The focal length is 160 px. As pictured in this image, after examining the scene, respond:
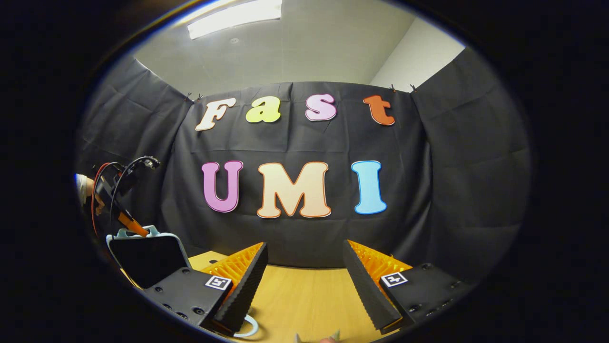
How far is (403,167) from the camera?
0.75 m

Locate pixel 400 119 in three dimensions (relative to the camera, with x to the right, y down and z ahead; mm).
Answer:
(664, -444, 836)

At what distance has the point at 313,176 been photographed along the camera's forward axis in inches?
29.91

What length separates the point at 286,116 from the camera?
85.4 cm

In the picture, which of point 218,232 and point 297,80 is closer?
point 218,232

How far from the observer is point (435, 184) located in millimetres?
695

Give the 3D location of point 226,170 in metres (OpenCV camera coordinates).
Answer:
(-0.438, -0.031, 0.767)

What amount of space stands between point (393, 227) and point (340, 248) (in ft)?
1.02

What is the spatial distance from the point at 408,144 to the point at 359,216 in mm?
605

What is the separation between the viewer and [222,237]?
693 mm

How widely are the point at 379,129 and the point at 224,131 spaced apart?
0.98 metres

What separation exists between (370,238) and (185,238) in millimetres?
1131

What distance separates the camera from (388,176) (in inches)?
29.41

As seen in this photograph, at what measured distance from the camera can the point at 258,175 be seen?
30.04 inches

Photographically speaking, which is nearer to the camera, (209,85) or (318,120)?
(318,120)

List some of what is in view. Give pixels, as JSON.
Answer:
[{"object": "lid", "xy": [147, 257]}, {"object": "ceiling", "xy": [309, 53]}, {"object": "table", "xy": [304, 295]}]

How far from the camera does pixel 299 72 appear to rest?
1824 millimetres

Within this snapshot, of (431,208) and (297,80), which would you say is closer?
(431,208)
